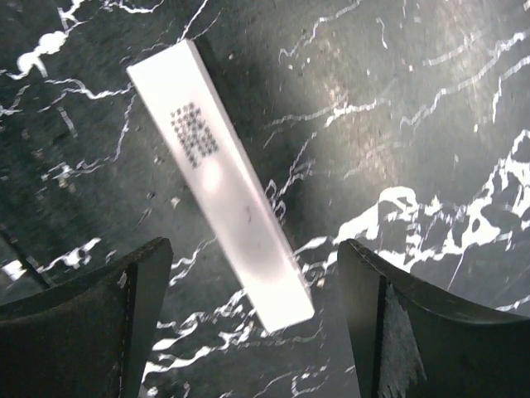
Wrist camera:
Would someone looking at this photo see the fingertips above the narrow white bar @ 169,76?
No.
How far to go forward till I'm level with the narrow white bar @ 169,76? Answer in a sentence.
Looking down the gripper's axis, the fingertips are behind the narrow white bar @ 169,76 by 6.0 cm.
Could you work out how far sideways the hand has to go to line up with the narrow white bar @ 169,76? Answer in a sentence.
Relative to the jaws, the side-to-side position of the narrow white bar @ 169,76 is 3.6 cm left.
